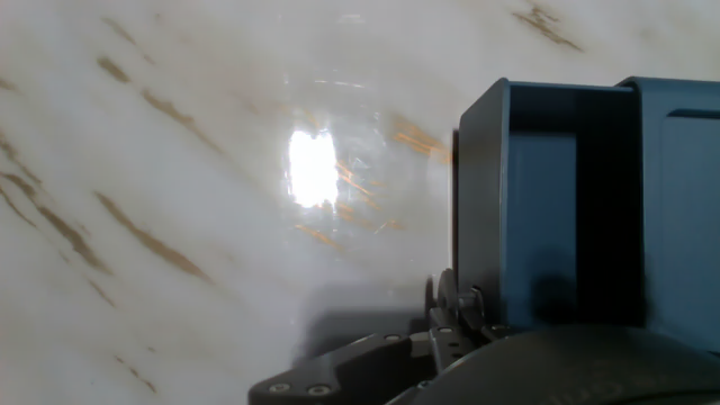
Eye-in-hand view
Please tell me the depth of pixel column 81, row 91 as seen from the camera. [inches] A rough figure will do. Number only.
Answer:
11
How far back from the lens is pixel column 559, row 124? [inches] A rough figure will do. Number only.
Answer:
10
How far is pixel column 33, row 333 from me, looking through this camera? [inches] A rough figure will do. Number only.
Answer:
10
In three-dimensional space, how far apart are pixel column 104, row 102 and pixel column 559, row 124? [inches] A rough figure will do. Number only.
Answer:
9
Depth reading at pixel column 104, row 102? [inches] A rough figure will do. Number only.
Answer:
11
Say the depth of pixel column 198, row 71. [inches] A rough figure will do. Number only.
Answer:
11
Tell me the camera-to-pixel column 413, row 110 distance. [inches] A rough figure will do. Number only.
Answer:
11
